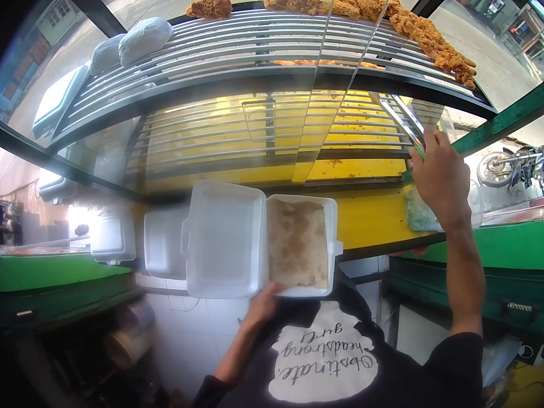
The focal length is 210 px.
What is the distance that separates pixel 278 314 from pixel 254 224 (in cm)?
17.2

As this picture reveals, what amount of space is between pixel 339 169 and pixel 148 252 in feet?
1.579

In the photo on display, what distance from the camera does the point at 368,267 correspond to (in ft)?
4.013

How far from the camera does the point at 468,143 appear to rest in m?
0.210

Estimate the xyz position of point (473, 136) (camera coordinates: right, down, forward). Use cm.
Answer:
(30.5, -10.4, 19.5)

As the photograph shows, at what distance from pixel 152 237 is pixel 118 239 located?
0.108 metres

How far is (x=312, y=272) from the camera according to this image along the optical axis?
38.2 centimetres

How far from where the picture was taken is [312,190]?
45.4 centimetres

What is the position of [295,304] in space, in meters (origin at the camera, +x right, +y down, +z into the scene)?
(0.038, 0.183, 0.347)

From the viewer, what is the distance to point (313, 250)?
15.28 inches

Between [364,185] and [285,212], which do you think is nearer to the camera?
[285,212]

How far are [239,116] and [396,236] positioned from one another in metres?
0.475

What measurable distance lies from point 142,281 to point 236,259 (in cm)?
121.0

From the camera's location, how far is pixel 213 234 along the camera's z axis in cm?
34.4

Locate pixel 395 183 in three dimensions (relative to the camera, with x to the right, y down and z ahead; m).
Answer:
(0.315, -0.053, 0.466)

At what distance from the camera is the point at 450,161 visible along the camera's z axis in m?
0.194

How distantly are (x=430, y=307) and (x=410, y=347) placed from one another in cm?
32.8

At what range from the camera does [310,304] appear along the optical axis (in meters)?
0.348

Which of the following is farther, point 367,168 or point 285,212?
point 367,168

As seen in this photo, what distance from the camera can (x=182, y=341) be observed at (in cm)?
123.9
